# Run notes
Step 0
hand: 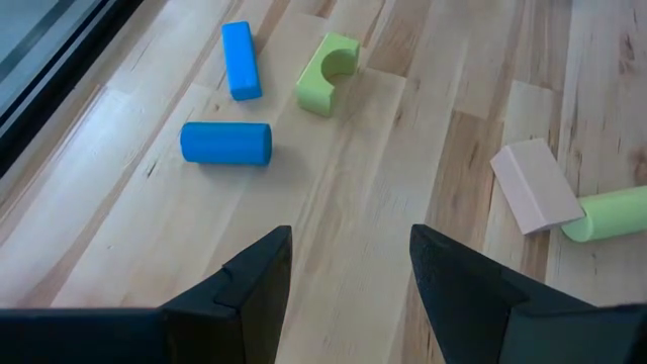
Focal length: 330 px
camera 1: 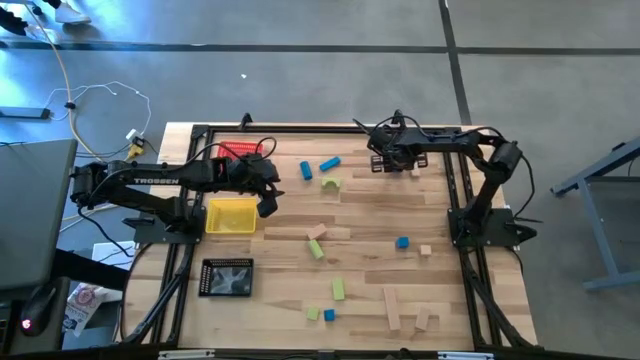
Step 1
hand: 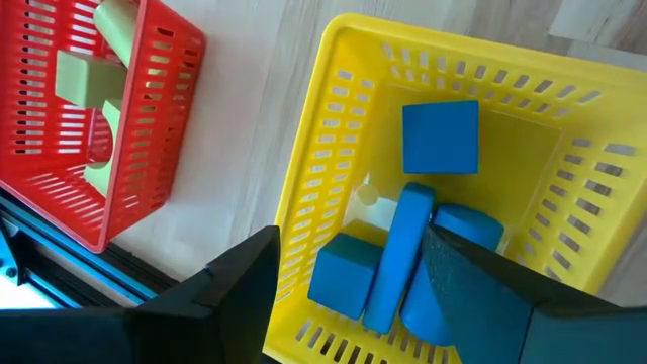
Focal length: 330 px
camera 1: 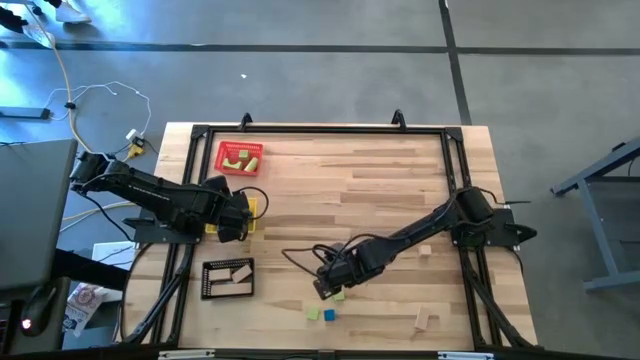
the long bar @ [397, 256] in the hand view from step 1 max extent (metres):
0.08
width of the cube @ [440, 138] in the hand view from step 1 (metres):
0.03
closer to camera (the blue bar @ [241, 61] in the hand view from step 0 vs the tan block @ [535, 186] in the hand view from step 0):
tan block
